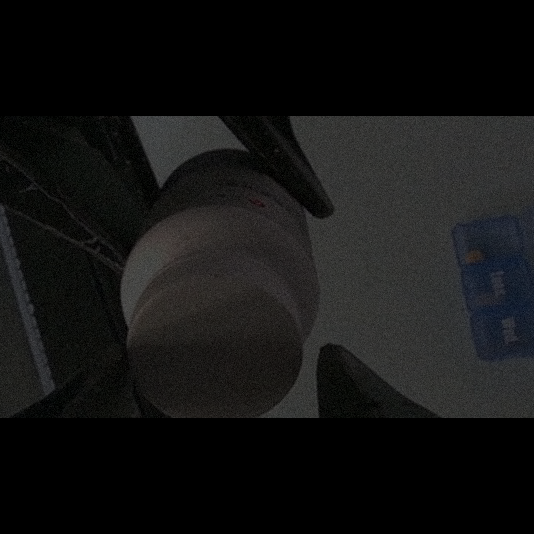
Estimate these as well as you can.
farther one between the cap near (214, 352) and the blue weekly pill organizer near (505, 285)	the blue weekly pill organizer
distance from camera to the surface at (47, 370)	47.7 cm
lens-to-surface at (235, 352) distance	13.9 cm
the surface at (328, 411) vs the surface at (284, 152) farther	the surface at (284, 152)
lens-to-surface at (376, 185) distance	45.0 cm
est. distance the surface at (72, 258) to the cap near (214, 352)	38.7 cm
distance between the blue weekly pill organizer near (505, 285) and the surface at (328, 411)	28.6 cm
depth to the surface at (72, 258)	49.7 cm
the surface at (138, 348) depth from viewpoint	13.7 cm
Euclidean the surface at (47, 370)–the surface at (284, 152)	35.8 cm
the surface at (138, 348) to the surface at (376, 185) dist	33.7 cm
